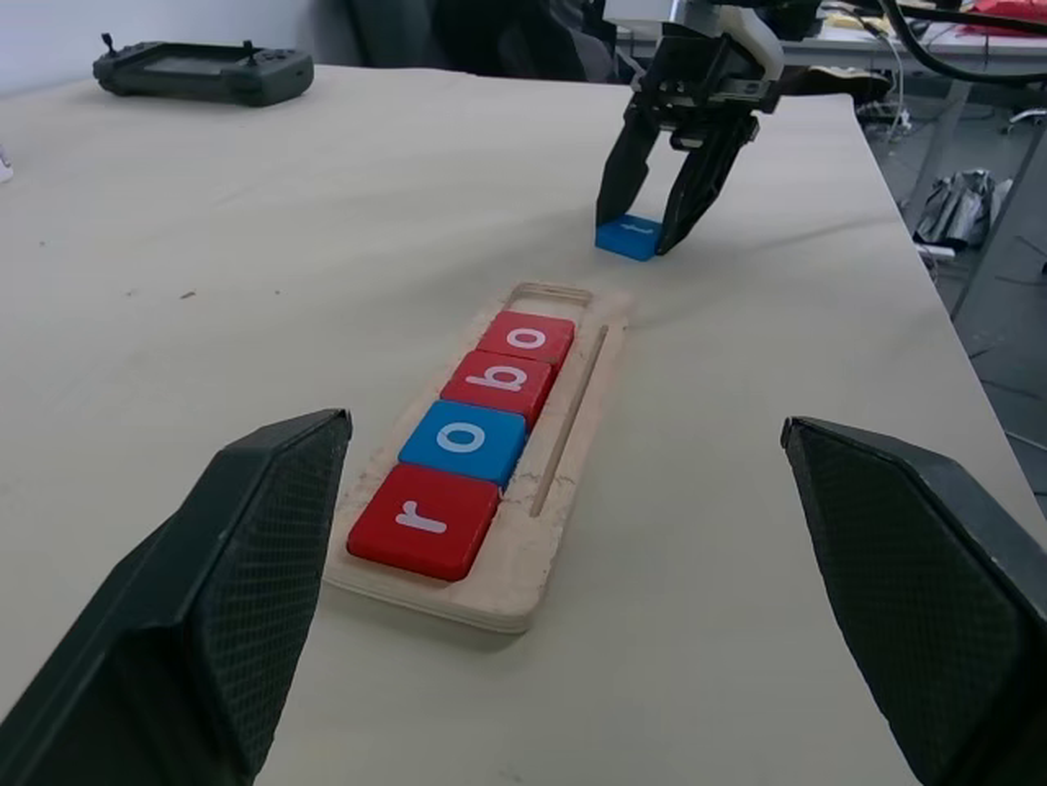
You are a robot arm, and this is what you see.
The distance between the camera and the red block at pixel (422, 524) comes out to 17 cm.
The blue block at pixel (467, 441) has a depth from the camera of 20 cm.
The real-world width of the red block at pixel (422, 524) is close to 3 cm.
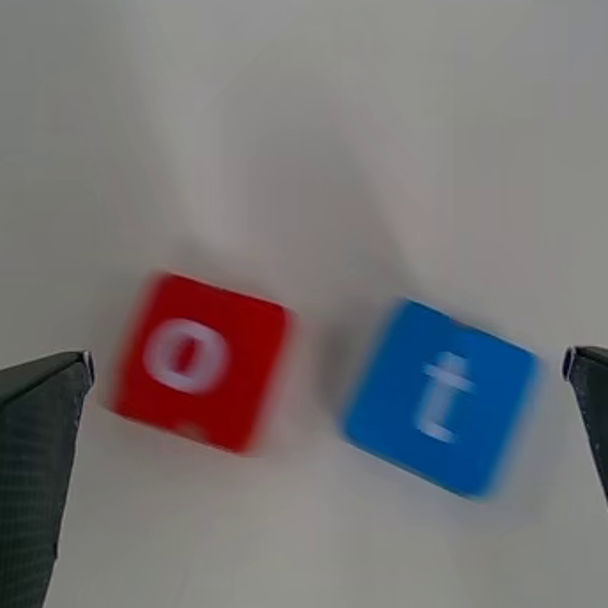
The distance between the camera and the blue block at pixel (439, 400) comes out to 14 cm.
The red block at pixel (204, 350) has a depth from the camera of 14 cm.
